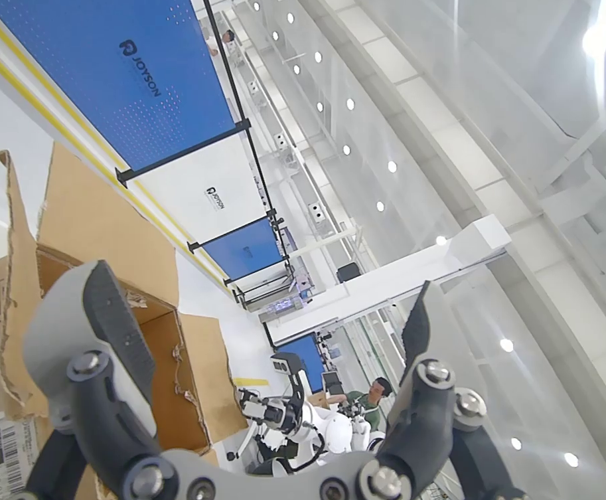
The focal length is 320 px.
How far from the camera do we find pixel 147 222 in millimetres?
488

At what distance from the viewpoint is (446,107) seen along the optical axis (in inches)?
254.09

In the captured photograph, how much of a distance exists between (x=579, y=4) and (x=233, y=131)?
15.418ft

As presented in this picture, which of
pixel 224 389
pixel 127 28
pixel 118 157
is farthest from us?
pixel 118 157

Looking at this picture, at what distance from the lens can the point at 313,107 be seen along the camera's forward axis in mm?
9101

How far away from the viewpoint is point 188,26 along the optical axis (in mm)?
1800

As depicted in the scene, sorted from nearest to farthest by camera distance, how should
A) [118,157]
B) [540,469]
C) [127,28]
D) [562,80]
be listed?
[127,28] → [118,157] → [562,80] → [540,469]

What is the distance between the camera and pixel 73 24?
157.0 cm

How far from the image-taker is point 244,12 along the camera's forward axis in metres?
9.164

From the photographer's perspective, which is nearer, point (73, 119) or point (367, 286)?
point (73, 119)

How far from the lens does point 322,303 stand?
20.093 feet

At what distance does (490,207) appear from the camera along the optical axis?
19.156ft

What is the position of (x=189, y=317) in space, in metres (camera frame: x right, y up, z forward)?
(-0.209, -0.126, 0.564)

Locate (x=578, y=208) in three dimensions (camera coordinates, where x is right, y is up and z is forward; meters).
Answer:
(4.213, 0.639, 5.096)

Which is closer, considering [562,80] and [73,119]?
[73,119]

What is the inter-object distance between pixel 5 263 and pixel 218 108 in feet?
7.754

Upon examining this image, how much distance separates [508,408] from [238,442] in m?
5.771

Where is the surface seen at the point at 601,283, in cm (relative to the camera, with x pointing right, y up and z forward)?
(462.1, -51.3, 505.2)

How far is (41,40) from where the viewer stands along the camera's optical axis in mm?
1560

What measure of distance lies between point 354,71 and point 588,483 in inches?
366.84

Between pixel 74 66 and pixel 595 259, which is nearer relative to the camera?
pixel 74 66

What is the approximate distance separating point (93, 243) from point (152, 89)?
2.118 meters

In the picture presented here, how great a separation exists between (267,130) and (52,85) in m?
7.097
